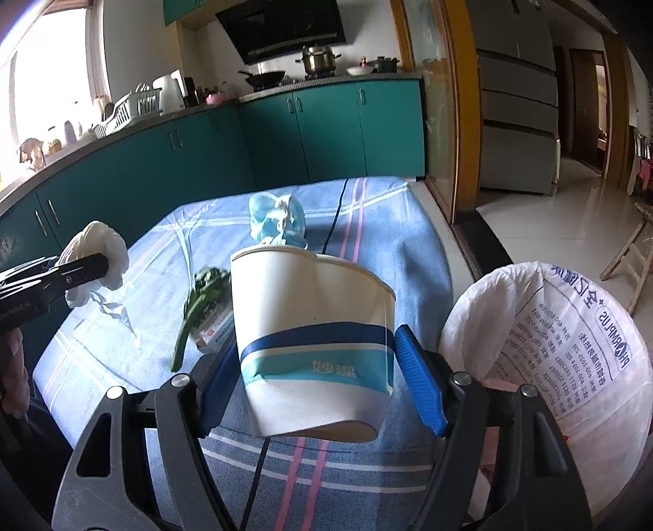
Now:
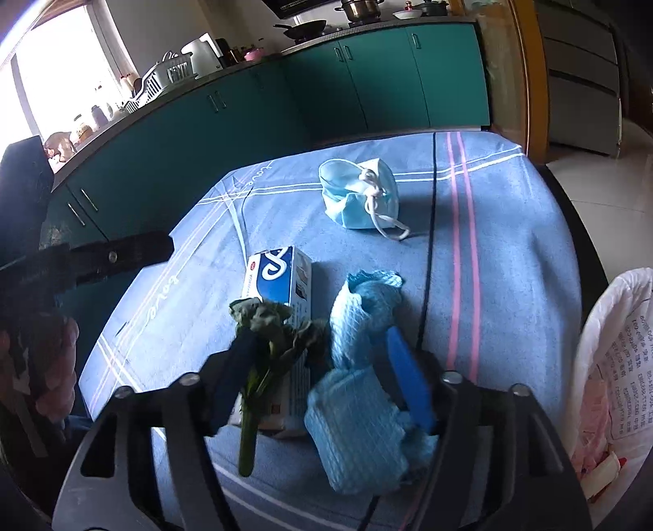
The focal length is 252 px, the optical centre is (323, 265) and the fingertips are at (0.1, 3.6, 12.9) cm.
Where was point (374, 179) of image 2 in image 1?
[285, 207]
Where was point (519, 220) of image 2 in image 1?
[395, 236]
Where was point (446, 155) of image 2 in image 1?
[350, 195]
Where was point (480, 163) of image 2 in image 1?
[374, 199]
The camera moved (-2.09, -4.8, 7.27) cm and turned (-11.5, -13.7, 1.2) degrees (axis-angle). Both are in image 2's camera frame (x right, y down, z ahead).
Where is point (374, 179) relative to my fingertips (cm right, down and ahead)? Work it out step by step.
In image 1: (285, 207)
Lens distortion: too large to triangulate
Estimated depth ≈ 17.3 cm
Right of the camera ≈ 3.7 cm
Down from the camera ≈ -6.2 cm
Offset = (right, down, depth) - fingertips = (3.7, -6.2, 17.3) - (0.1, 3.6, 12.9) = (3.6, -9.8, 4.4) cm
Between the fingers? no
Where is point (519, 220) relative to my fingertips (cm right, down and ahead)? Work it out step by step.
In image 1: (395, 236)
Lens distortion: too large to triangulate
Estimated depth ≈ 15.3 cm
Right of the camera ≈ 15.6 cm
Down from the camera ≈ -3.5 cm
Offset = (right, down, depth) - fingertips = (15.6, -3.5, 15.3) - (0.1, 3.6, 12.9) = (15.5, -7.1, 2.4) cm
Between the fingers? no
